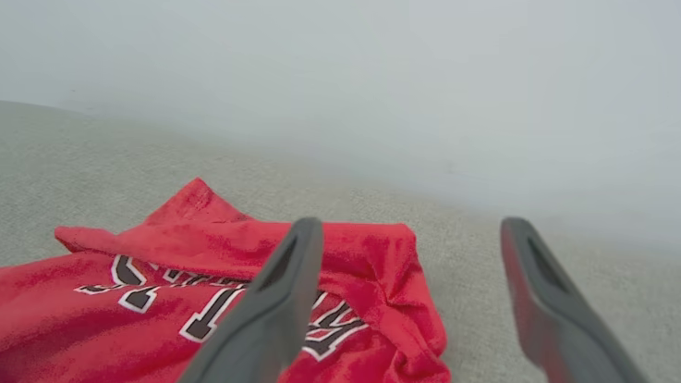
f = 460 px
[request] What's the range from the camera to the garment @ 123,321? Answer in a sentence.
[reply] The camera is separated from the garment @ 123,321 by 0.228 metres.
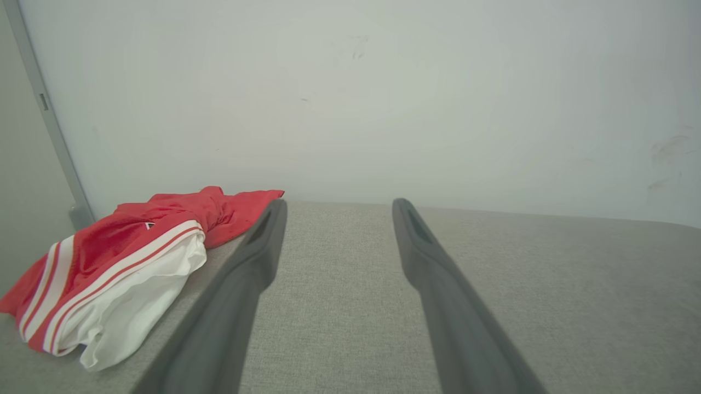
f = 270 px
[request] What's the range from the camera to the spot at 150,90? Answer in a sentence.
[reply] The camera is separated from the spot at 150,90 by 0.579 metres.
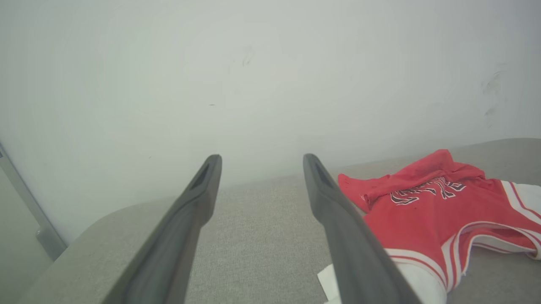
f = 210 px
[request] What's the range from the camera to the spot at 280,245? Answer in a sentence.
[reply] The camera is separated from the spot at 280,245 by 0.282 metres.
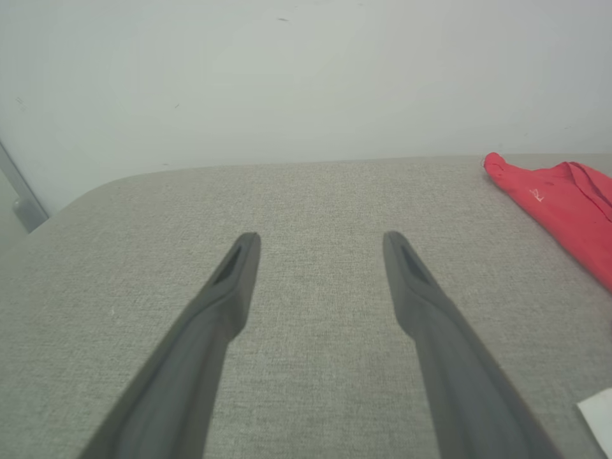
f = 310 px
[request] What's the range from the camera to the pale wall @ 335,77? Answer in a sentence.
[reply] The camera is separated from the pale wall @ 335,77 by 0.501 metres.
